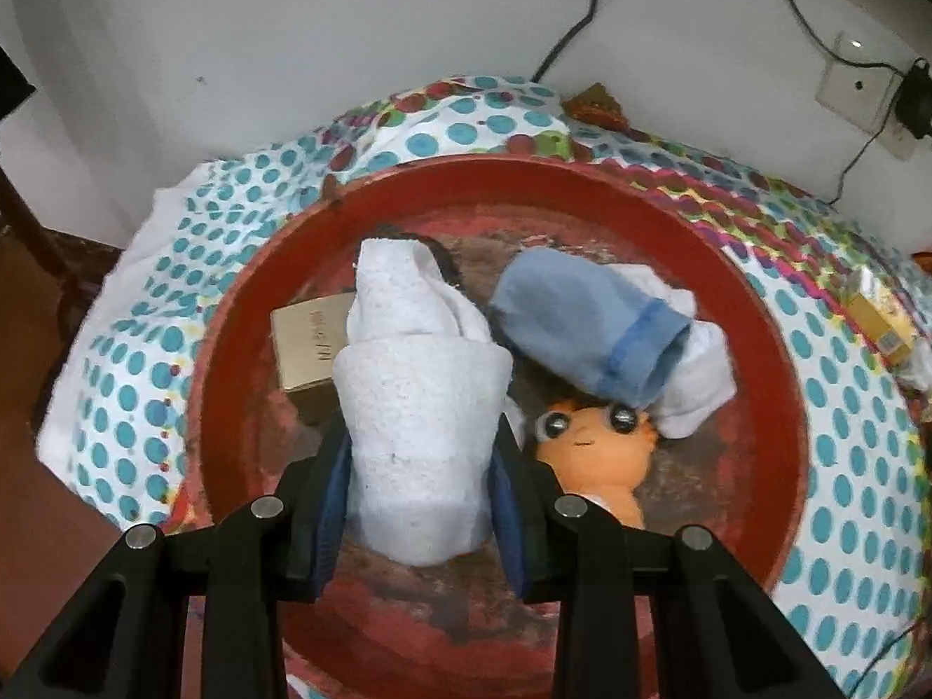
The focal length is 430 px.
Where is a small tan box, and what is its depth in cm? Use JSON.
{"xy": [310, 330], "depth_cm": 19.1}
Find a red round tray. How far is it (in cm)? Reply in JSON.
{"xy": [439, 653], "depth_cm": 14.7}
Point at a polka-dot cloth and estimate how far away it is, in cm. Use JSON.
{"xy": [734, 204], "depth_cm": 31.5}
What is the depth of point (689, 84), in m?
0.32
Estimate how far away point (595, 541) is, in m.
0.06
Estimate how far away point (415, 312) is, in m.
0.11
